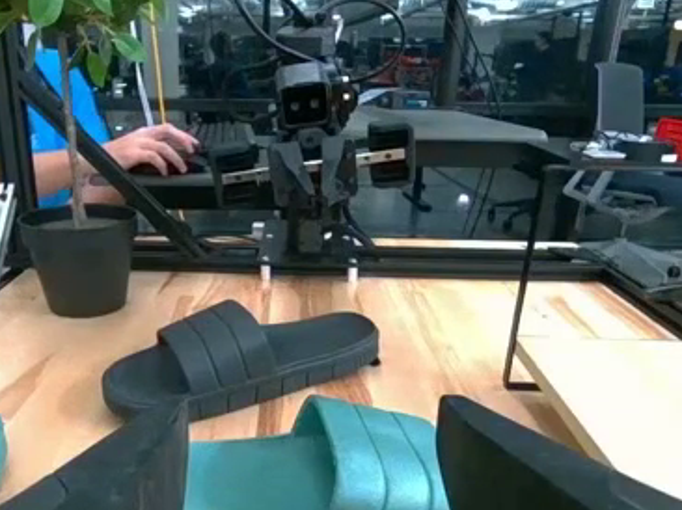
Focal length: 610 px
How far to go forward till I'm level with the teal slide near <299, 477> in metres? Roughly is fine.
0.19 m
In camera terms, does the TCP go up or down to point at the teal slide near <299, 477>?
Down
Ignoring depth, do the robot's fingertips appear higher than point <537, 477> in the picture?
Yes
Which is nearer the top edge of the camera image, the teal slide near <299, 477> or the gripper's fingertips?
The gripper's fingertips
